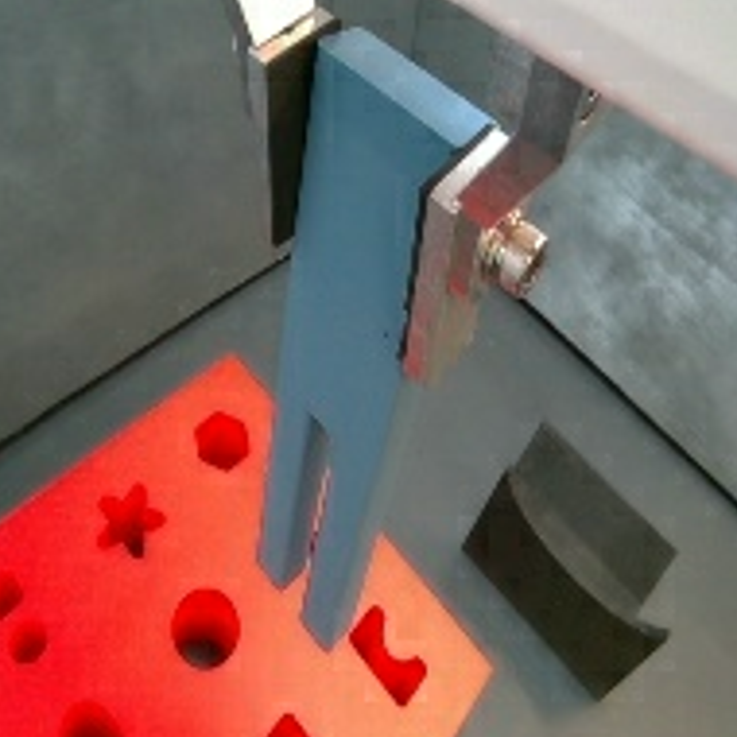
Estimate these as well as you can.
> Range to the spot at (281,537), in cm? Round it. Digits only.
20
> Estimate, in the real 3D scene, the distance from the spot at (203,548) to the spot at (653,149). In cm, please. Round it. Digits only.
47
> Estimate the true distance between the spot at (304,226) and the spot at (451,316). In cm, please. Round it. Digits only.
5
